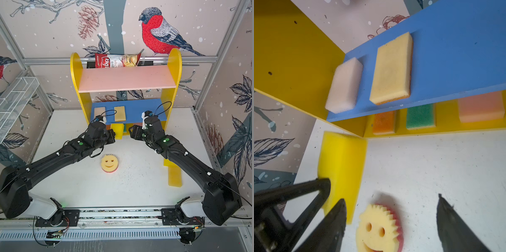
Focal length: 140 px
Where is the blue board near (496, 54) vertically relative to where my hand is pointing, in the wrist camera image? Roughly is fine.
Go 80 millimetres up.
Relative to where the hand is now, is the blue board near (496, 54) left or right?
The blue board near (496, 54)? right.
Approach-axis distance from fingertips to the blue board near (496, 54), please. Roughly is fine.
127 millimetres forward.
